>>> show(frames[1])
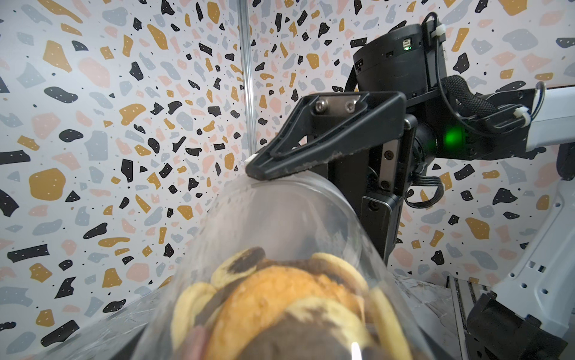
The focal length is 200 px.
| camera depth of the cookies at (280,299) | 6.4 centimeters |
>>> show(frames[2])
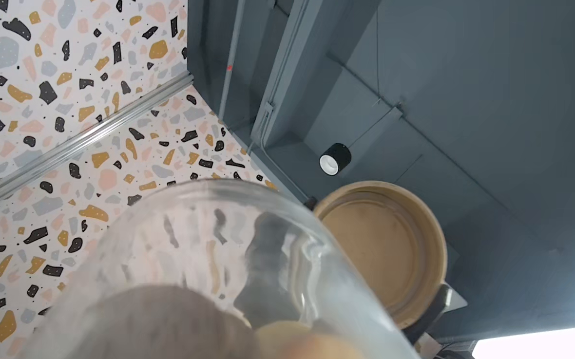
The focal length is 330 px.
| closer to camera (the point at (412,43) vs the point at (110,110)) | the point at (110,110) |
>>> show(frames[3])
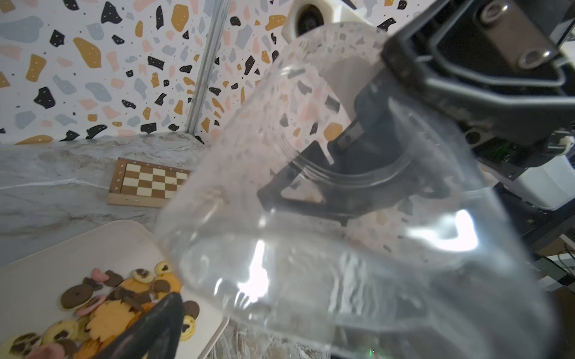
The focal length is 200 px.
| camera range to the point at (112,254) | 33.0 centimeters |
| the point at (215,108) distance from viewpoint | 76.9 centimeters |
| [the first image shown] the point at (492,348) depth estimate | 29.6 centimeters |
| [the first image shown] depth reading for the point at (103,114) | 50.2 centimeters |
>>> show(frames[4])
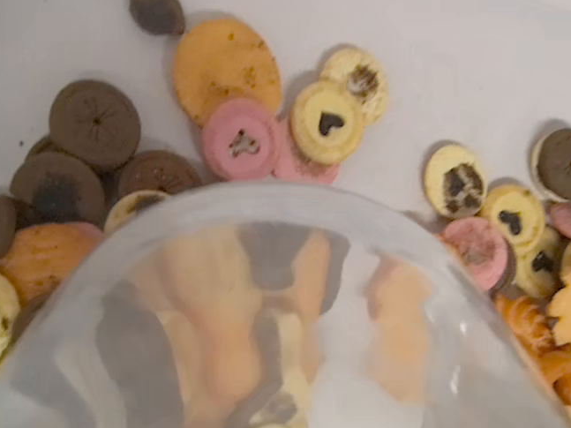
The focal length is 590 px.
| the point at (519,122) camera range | 27.3 centimeters |
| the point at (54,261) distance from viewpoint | 18.5 centimeters |
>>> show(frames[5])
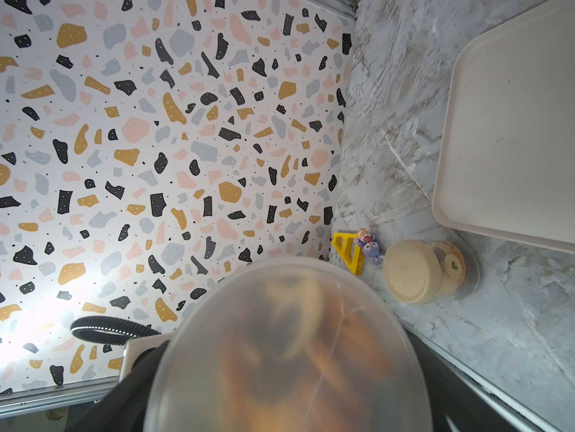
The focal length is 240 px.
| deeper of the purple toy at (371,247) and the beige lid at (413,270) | the purple toy |
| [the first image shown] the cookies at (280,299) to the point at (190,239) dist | 74.4 centimeters |
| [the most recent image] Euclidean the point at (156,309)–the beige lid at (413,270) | 64.4 centimeters |
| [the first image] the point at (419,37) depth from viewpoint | 15.5 centimeters |
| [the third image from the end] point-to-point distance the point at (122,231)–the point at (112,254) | 4.5 centimeters |
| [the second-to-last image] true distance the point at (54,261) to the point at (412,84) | 16.0 centimeters |
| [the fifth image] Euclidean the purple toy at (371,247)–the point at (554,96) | 33.7 centimeters |
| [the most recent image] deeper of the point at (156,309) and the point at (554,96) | the point at (156,309) |
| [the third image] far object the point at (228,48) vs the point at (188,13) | the point at (228,48) |
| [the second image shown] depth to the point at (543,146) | 228.9 centimeters |
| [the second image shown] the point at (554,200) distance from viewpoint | 238.6 centimeters |
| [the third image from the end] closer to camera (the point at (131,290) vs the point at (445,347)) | the point at (445,347) |
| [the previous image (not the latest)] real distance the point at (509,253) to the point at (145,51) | 16.6 centimeters |
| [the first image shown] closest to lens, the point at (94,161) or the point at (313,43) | the point at (94,161) |
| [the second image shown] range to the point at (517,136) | 235.9 centimeters |
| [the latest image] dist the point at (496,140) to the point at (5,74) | 90.7 centimeters |
